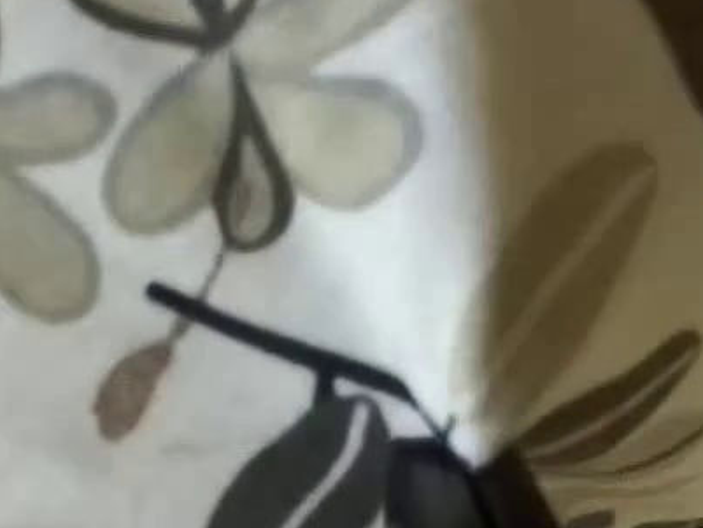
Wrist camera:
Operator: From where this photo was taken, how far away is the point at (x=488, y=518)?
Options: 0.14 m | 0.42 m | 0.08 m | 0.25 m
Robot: 0.14 m
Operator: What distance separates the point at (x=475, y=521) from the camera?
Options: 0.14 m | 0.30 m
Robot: 0.14 m
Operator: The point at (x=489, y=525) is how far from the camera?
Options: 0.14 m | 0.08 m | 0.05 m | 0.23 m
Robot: 0.14 m
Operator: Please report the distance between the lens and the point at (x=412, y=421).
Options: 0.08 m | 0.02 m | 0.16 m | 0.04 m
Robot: 0.16 m
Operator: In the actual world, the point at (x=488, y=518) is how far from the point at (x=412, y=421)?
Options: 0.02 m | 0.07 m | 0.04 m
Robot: 0.02 m
